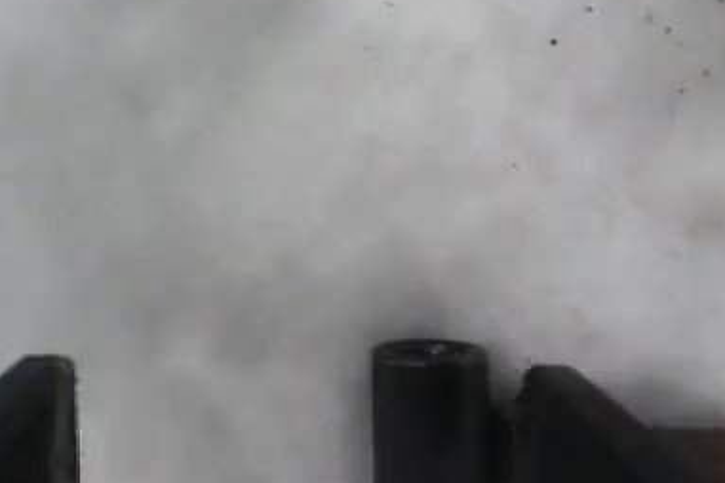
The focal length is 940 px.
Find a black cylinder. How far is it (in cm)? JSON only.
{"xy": [429, 383], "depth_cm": 14.2}
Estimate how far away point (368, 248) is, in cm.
15.6
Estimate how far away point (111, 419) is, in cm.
14.8
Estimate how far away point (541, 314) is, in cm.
16.1
